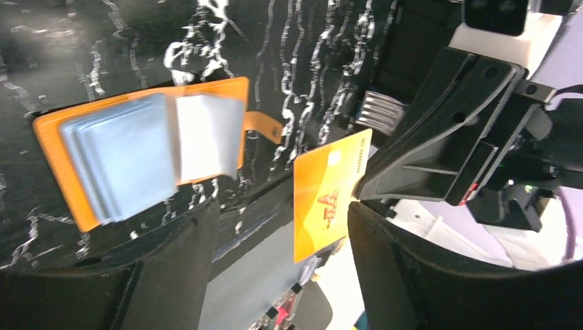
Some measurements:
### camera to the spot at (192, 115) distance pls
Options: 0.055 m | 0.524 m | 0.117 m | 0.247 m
0.247 m

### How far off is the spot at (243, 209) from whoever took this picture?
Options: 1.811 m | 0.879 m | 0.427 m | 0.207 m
0.427 m

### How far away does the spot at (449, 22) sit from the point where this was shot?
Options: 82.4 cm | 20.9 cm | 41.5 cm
41.5 cm

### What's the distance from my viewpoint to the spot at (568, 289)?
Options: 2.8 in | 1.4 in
1.4 in

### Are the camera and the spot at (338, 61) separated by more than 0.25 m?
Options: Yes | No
Yes

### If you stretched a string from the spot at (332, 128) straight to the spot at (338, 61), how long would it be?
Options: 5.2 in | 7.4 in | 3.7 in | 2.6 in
5.2 in

